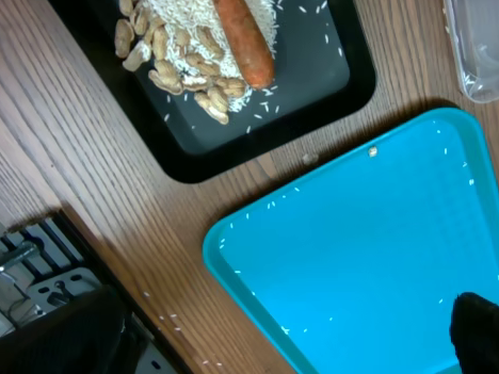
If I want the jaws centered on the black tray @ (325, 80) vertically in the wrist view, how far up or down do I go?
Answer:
It's 20 mm up.
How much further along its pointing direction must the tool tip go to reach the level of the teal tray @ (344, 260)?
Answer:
243 mm or so.
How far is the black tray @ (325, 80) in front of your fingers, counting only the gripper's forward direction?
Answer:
The black tray @ (325, 80) is 238 mm ahead.
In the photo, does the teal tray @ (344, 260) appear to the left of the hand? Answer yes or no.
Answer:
no
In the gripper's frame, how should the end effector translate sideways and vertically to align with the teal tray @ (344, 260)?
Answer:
It's 65 mm right and 178 mm down.
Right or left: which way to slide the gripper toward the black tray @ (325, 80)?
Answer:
Easy: right.
